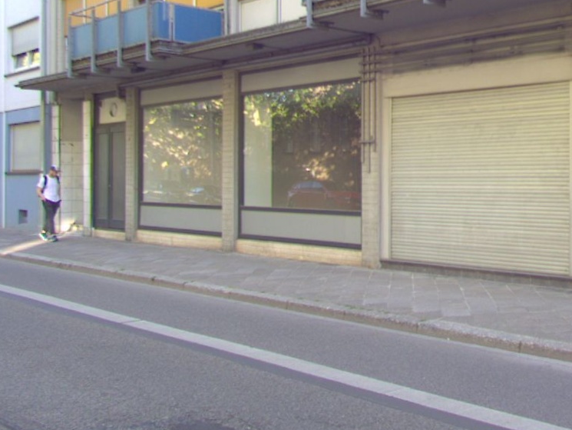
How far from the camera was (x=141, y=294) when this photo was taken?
11.6m

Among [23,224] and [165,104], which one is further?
[23,224]

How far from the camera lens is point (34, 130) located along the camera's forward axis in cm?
2310

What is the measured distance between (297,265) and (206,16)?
501 centimetres

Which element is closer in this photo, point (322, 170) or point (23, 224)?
point (322, 170)

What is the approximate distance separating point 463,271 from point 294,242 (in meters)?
3.87

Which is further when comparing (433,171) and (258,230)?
(258,230)

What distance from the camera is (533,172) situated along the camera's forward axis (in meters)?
9.56

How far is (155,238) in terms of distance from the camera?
17668 mm

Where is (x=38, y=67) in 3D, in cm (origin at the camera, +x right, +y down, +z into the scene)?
(-659, -396, 2267)

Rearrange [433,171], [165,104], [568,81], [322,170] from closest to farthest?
[568,81], [433,171], [165,104], [322,170]

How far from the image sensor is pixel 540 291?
30.2 ft

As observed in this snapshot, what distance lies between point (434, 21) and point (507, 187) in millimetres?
2514

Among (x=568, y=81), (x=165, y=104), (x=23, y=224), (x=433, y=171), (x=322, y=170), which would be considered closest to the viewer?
(x=568, y=81)

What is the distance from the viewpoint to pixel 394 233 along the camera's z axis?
11673mm

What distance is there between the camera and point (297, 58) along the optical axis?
43.7ft

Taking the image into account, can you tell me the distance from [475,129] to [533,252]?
1.87 m

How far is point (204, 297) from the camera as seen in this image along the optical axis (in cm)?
1116

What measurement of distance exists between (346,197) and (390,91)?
33.9ft

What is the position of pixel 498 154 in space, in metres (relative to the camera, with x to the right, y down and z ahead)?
(2.84, -0.78, 10.00)

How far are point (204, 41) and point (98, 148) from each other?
21.2 ft

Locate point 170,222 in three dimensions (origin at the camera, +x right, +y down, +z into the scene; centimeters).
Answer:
(-234, 14, 1717)

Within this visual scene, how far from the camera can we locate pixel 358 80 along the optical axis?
471 inches
